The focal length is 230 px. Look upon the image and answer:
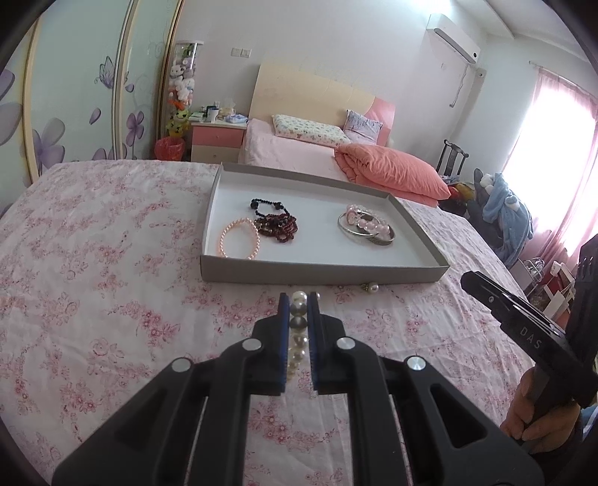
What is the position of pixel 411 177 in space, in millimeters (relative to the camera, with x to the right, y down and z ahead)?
(672, -394, 1203)

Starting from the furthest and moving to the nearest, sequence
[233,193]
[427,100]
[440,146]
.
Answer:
[440,146], [427,100], [233,193]

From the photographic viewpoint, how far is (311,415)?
0.14m

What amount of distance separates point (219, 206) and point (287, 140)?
4.926 feet

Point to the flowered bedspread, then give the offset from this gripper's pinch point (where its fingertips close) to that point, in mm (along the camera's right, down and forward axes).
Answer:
(112, 298), offset (-169, 15, 24)

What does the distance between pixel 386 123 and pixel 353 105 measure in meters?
0.44

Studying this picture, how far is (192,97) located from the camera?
163.3 centimetres

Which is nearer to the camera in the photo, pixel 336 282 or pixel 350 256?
pixel 336 282

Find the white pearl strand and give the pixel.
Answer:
(299, 318)

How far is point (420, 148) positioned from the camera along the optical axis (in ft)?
8.16

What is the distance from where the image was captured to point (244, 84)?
66.29 inches

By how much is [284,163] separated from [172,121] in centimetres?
123.4

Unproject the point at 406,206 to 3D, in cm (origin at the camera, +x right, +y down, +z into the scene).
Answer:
(25.6, -8.8, 49.5)

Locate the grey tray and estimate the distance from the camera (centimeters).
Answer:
(321, 270), 22.1 centimeters

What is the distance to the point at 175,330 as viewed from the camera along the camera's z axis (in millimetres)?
159

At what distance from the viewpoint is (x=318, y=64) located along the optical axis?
5.476 ft

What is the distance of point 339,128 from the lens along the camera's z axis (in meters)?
1.99

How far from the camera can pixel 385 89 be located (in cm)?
192.0

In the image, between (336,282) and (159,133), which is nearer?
(336,282)

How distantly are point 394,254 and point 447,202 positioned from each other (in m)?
2.27
